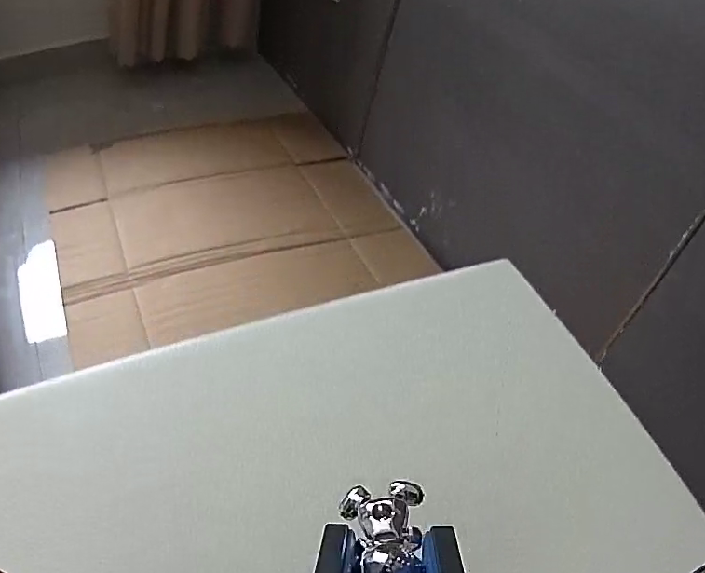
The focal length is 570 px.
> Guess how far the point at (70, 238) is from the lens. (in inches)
40.4 inches
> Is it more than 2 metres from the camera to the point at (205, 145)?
no
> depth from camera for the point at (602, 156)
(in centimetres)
73.9 centimetres
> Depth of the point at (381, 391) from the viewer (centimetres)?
33.3 centimetres
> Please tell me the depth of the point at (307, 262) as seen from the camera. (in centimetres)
107.8 centimetres
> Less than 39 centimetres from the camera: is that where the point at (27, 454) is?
yes
